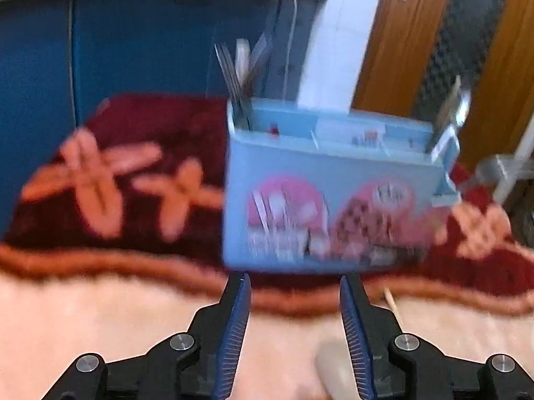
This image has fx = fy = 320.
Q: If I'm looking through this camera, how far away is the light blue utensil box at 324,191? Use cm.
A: about 20.6 centimeters
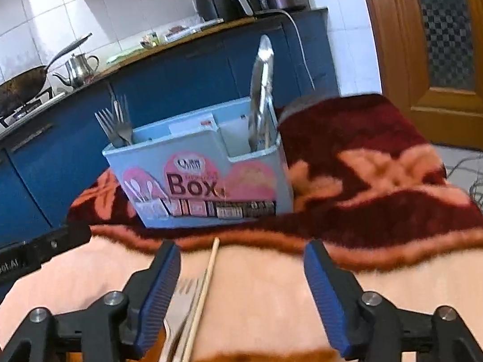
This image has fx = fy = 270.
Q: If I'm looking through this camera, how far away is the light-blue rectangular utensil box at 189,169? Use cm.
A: about 26.1 centimeters
